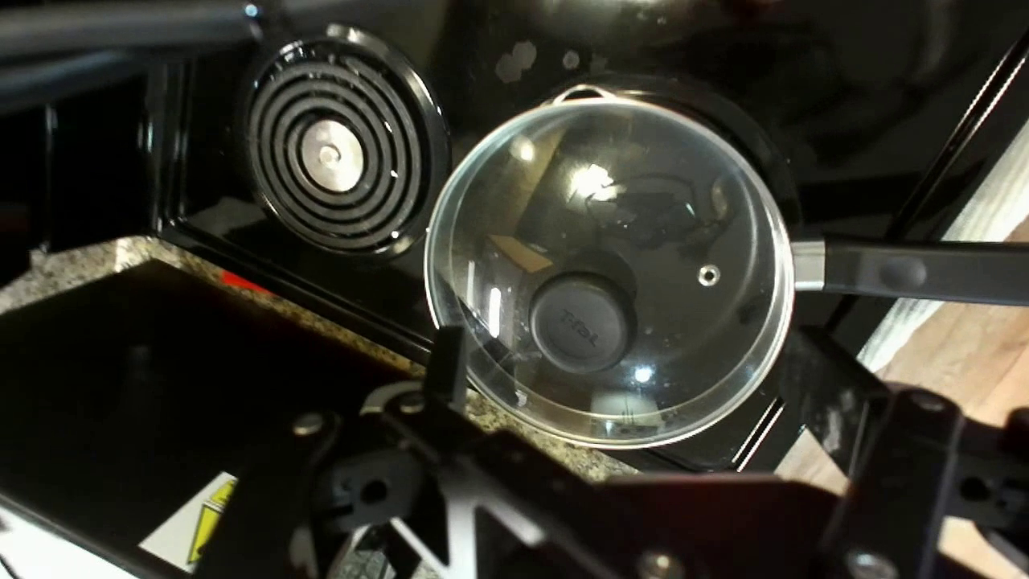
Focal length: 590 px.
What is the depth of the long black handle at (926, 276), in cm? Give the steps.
True size ≈ 2.7 cm
Opposite edges: (926, 298), (928, 243)
Size in pixels = √((928 − 926)² + (298 − 243)²) = 55 px
Distance from the camera = focal length × true size / size in pixels = 590 × 2.7 / 55 = 29.0 cm
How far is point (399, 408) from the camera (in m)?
0.113
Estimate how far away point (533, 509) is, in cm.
8.1
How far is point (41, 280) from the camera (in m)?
0.506
